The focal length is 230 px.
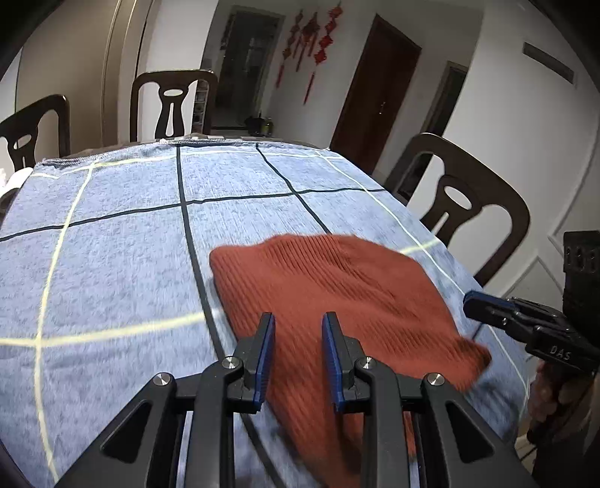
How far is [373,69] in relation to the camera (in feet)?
5.877

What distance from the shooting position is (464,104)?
87.8 cm

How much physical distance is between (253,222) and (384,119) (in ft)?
9.817

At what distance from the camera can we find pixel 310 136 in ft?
7.765

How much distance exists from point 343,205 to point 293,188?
8.2 centimetres

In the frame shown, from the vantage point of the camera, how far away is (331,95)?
197.9 centimetres

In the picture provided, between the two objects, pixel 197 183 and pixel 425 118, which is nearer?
pixel 197 183

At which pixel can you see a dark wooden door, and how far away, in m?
(375, 94), 2.079 m

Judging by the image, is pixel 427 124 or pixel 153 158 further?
pixel 427 124

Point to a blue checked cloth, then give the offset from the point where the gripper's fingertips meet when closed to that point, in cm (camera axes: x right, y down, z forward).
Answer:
(111, 232), offset (-20.2, -6.2, 6.2)

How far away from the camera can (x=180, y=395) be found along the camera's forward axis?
6.3 centimetres

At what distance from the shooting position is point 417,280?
209 millimetres

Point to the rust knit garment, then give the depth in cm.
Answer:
(337, 288), 18.1 cm

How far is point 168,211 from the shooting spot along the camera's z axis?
9.45 inches

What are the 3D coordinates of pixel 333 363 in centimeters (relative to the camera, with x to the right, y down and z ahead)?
(1.5, 4.2, 8.4)

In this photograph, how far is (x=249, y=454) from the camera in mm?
103

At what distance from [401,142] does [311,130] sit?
1.162 metres

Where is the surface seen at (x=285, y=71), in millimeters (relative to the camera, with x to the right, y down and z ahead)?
(-149, -2527, 2392)

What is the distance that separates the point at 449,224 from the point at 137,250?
624mm

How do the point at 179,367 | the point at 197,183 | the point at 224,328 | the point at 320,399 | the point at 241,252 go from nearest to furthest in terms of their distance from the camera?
the point at 320,399
the point at 179,367
the point at 224,328
the point at 241,252
the point at 197,183
